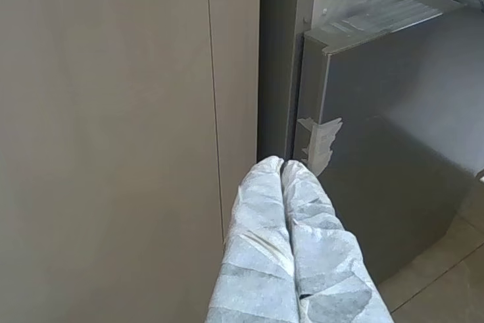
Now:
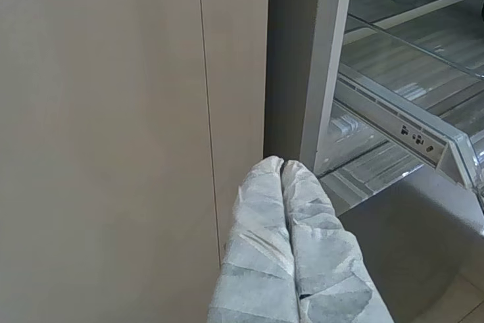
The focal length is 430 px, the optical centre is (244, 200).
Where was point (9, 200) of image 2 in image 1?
out of view
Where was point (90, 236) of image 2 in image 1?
[75, 26]
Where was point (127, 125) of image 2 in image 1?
out of view
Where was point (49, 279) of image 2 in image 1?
[31, 71]
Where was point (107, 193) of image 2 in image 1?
out of view
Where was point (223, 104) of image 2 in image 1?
out of view
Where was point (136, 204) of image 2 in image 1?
[124, 1]
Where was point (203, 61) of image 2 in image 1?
out of view
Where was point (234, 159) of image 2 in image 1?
out of view
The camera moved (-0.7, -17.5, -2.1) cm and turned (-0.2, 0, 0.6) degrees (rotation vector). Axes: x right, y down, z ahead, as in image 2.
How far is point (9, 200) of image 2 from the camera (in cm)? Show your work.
Match in image 1: out of view, so can't triangulate
Depth ≈ 30.4 cm
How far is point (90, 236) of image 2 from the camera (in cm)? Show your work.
Match in image 1: (75, 26)
Lens distortion: small
With the camera's turn undone = (75, 26) rotated by (0.2, 0, -0.6) degrees = (73, 26)
Parallax in y = 26 − 236 = -210 px
Pixels from centre = 26 − 200 = -174 px
Depth = (focal length × move down − pixels from centre × move ahead) / parallax = (430 × (-17.5) − (-174) × (-2.1)) / (-210) = (-7525 − 365.4) / (-210) = -7890.4 / (-210) = 37.6 cm
